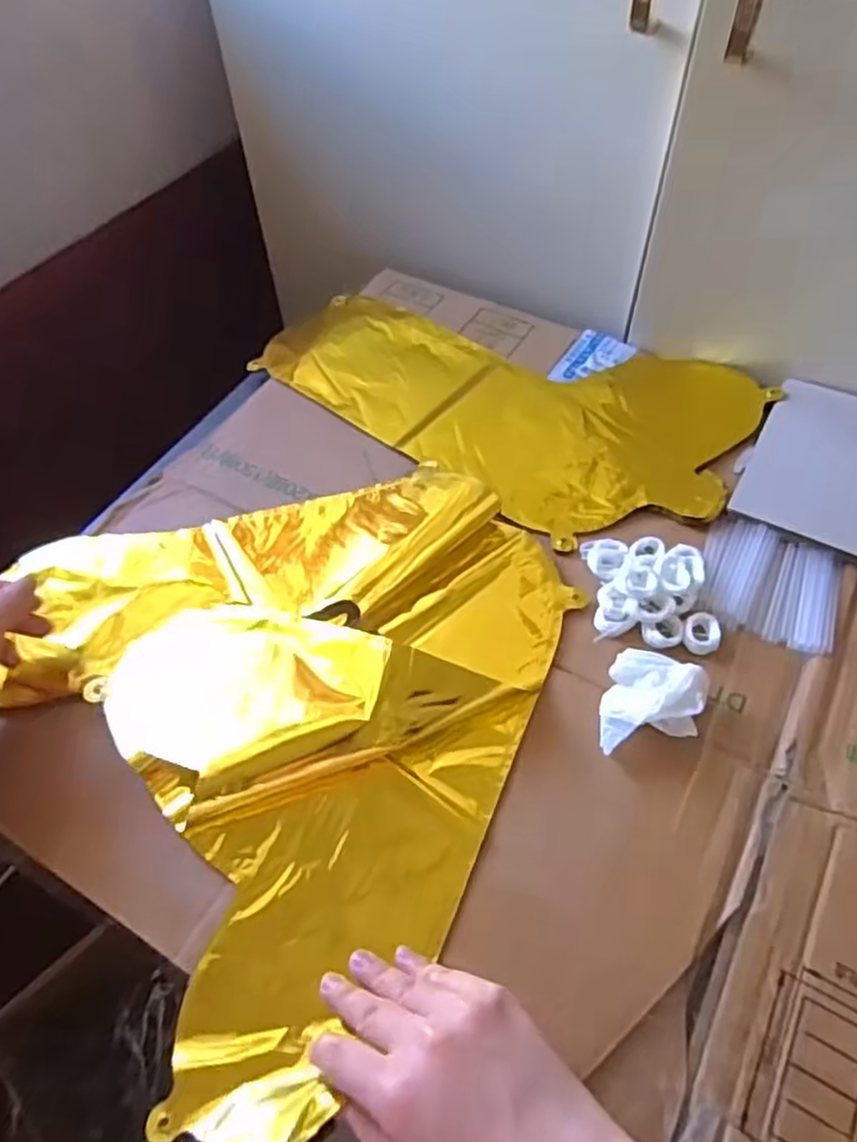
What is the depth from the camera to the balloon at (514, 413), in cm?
61.6
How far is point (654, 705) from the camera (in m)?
0.418
